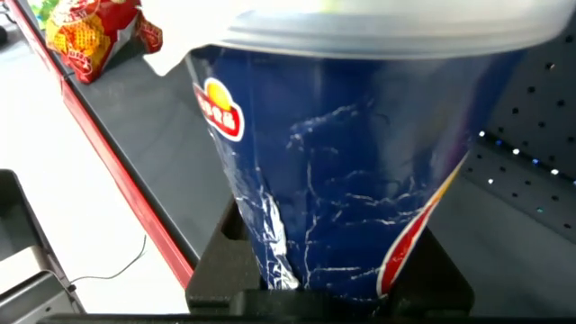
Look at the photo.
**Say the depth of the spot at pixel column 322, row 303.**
0.066 m.

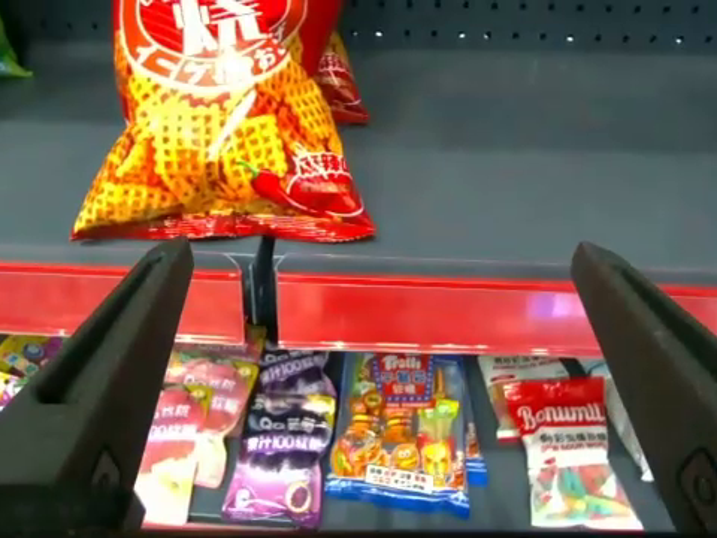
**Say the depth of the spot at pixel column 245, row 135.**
0.226 m.

